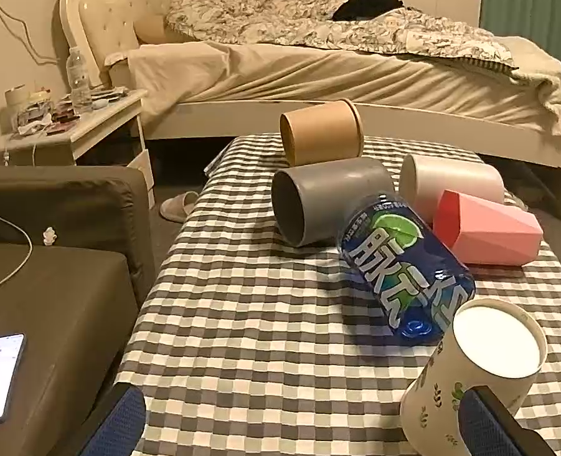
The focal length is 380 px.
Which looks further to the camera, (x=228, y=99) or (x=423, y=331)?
(x=228, y=99)

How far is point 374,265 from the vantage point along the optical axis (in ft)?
0.84

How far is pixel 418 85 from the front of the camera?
122.3 cm

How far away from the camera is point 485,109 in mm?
1223

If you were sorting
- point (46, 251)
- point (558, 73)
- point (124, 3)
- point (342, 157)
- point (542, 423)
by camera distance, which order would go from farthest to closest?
point (124, 3) > point (558, 73) > point (46, 251) > point (342, 157) > point (542, 423)

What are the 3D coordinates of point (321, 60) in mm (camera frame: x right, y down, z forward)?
(133, -584, 1233)

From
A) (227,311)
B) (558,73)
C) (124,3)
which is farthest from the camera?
(124,3)

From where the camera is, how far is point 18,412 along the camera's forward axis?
15.60 inches

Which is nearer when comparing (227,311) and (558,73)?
(227,311)

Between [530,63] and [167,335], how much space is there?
59.61 inches

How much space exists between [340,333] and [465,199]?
0.16 m

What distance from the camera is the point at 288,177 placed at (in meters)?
0.34

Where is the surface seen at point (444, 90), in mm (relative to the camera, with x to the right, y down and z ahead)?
(569, -506, 1218)

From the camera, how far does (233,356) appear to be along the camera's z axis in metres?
0.24

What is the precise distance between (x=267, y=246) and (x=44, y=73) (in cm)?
132.8

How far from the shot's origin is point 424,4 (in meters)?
2.27

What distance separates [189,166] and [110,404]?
1.69 metres

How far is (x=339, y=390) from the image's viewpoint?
0.22 metres

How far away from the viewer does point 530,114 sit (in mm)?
1188

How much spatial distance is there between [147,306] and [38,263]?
1.780 ft

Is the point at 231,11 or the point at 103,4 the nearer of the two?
the point at 103,4

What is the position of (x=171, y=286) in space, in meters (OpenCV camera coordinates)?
(-0.091, 0.047, 0.308)

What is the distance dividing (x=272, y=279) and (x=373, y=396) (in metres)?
0.13
